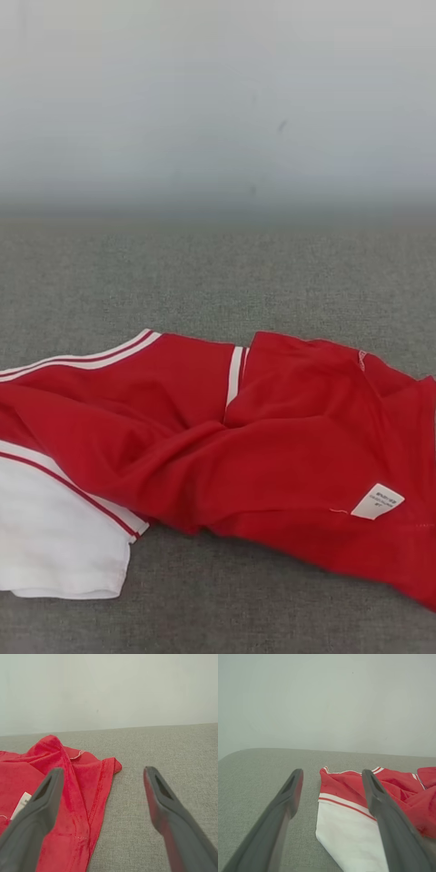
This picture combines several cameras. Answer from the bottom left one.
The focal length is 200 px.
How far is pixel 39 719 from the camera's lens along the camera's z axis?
26.79 inches

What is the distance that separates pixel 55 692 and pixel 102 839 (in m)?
0.543

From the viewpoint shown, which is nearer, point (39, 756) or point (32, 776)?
point (32, 776)

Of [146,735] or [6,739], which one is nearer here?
[146,735]

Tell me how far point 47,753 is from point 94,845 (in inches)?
5.42

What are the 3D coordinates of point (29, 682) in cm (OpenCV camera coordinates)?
(-24.8, -25.1, 62.5)

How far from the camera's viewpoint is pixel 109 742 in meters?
0.394

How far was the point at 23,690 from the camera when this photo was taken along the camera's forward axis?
0.640 metres

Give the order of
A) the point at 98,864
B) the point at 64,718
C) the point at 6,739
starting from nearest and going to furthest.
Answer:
the point at 98,864
the point at 6,739
the point at 64,718

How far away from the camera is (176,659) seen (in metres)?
0.541

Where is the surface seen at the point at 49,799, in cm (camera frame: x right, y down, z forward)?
(-2.6, 1.6, 8.6)

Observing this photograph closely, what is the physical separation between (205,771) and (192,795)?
58 millimetres

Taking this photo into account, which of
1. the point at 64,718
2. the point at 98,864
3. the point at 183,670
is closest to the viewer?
the point at 98,864

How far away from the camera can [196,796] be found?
24.0 cm

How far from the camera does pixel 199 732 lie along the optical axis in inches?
15.69

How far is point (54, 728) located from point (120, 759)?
1.420 ft

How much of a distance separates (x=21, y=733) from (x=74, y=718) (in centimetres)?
21.0

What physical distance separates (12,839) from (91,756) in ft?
0.797

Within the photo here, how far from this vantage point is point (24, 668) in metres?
0.606

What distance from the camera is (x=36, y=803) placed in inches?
3.27

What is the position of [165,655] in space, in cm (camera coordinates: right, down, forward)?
(15.1, -29.0, 54.0)

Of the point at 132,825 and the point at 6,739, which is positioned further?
the point at 6,739

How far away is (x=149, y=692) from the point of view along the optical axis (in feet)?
1.935
